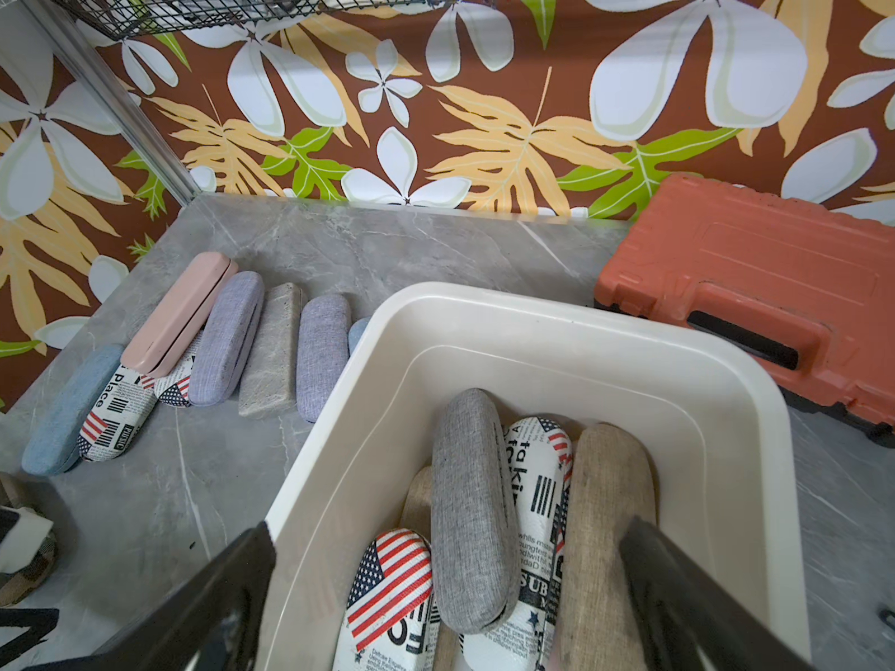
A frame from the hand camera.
Input: How far apart are the fingertips and the storage box at pixel (575, 364)? In cm, please.
Output: 18.3 cm.
